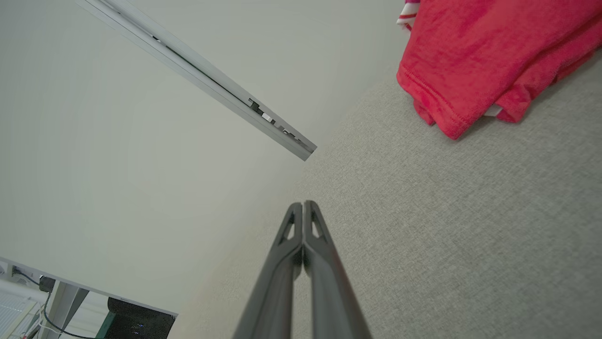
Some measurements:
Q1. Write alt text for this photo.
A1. Grey gripper fingers over a textured grey surface, with red fabric in the upper right corner.

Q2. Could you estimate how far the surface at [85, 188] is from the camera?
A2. 0.637 metres

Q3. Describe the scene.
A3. A gripper with two grey, pointed fingers reaches over a textured grey surface, with folded red cloth at the upper right. A plain pale surface fills much of the left side, crossed by a diagonal metal rail or channel. Part of a cluttered area with a dark cable shows at the lower left.

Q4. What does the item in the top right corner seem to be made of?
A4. It seems to be made of soft fabric.

